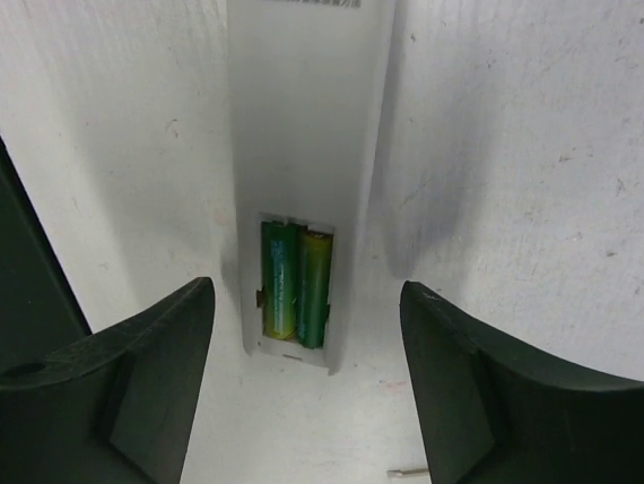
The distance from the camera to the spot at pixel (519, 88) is 0.117 metres.
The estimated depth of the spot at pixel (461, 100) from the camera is 0.121 metres.
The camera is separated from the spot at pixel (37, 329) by 0.188 metres.
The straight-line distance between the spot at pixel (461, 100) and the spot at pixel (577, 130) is 0.034 metres.
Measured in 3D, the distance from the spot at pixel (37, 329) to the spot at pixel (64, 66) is 0.119 metres.
